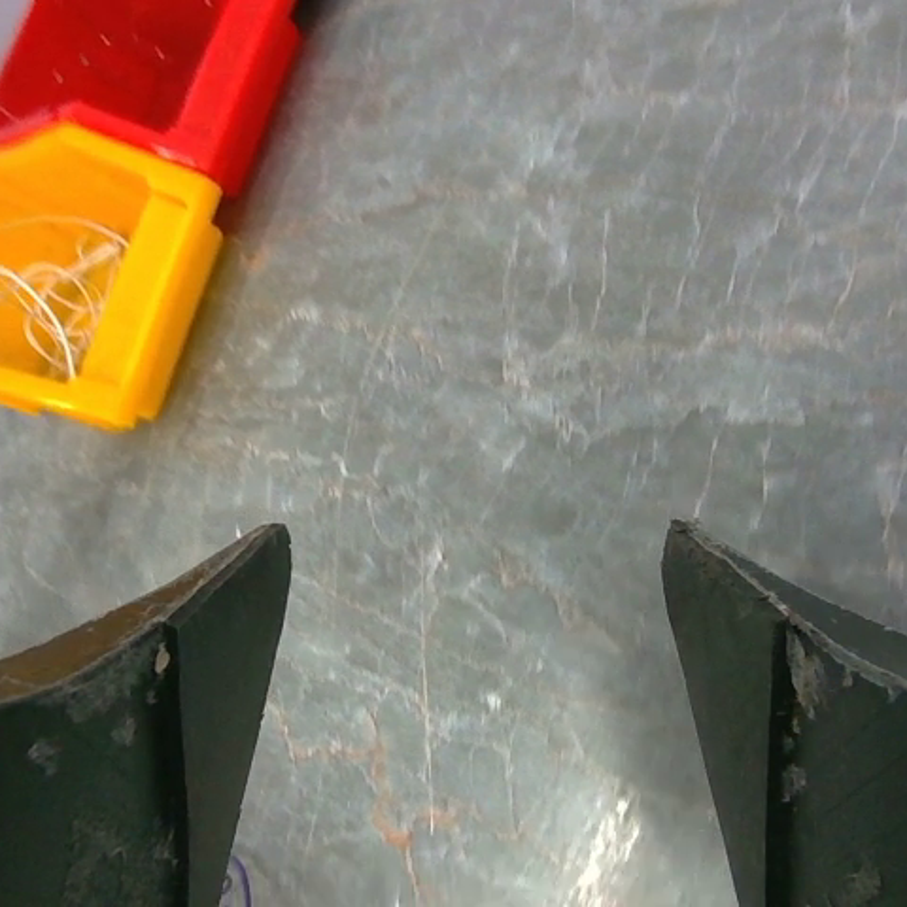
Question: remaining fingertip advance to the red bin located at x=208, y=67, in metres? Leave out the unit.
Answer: 0.276

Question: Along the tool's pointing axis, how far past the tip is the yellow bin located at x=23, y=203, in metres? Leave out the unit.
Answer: 0.291

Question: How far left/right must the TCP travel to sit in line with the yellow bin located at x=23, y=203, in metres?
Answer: left 0.252

